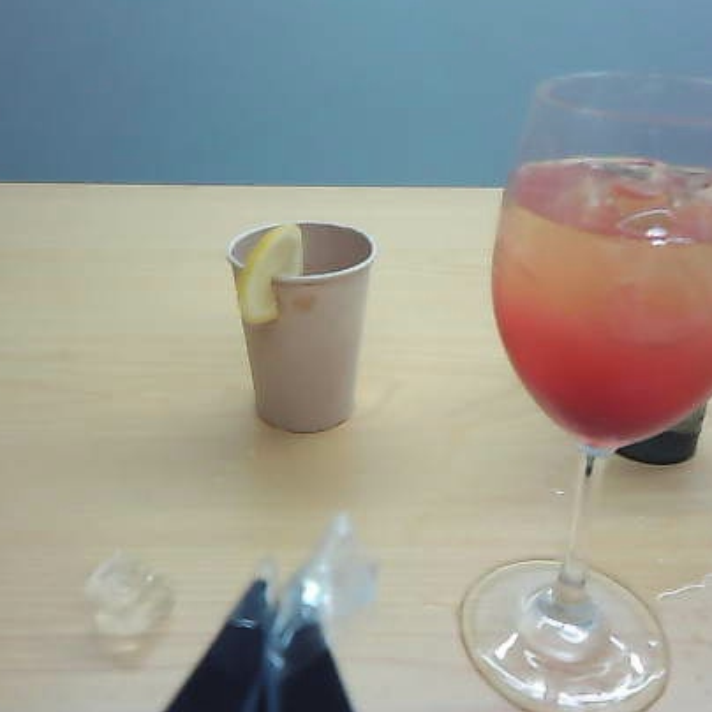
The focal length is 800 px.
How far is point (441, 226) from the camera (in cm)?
70.4
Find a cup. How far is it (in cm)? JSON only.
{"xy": [300, 353], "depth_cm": 39.1}
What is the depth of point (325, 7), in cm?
73.0
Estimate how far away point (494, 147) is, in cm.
79.6
